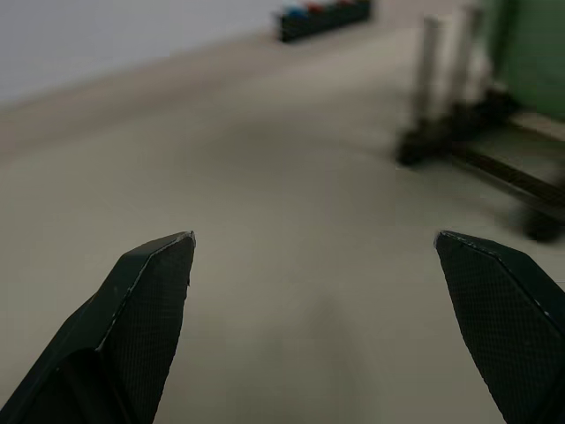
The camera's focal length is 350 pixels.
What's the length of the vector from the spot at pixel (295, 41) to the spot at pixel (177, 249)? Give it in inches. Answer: About 20.9 in, straight-line.
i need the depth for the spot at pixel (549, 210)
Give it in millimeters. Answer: 195 mm or so.
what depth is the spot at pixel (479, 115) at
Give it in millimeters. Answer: It's 282 mm away.
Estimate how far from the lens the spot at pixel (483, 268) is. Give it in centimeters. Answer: 7.9 cm from the camera.
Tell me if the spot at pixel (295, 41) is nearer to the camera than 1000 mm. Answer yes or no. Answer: Yes
